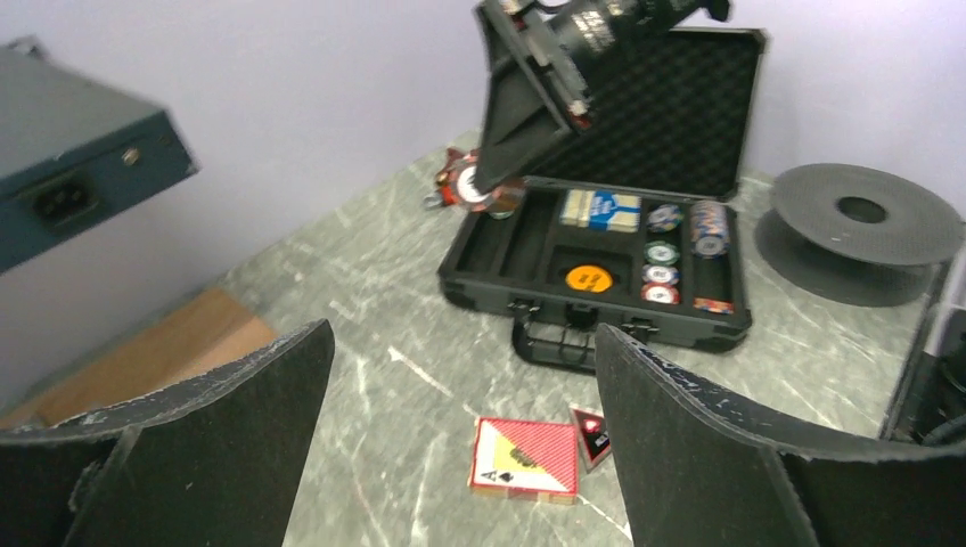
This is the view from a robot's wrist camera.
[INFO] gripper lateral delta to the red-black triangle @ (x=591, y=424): right: 110 mm
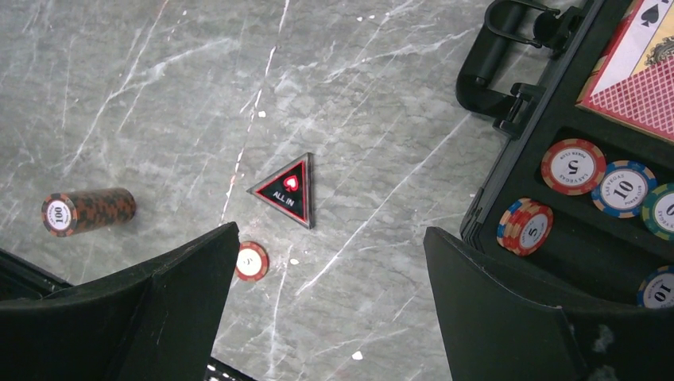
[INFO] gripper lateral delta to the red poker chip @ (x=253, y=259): left: 82 mm
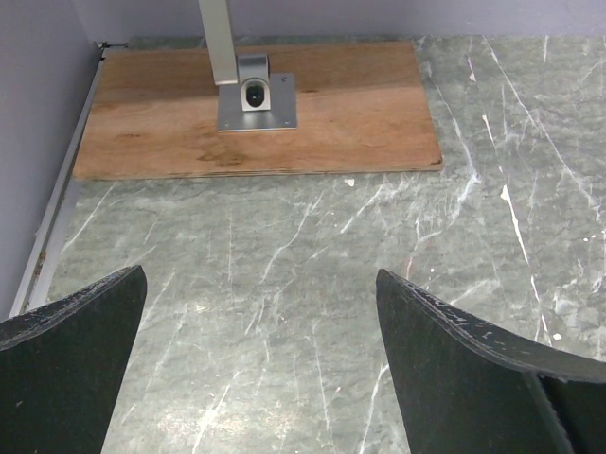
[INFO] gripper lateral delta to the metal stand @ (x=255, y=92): left: 21 mm
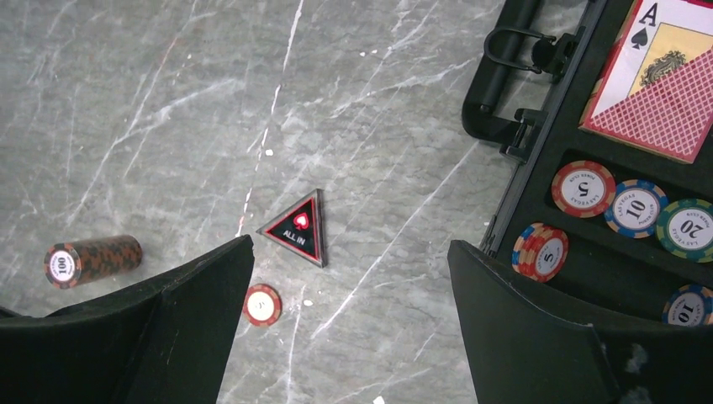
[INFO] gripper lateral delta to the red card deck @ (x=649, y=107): right: 179 mm
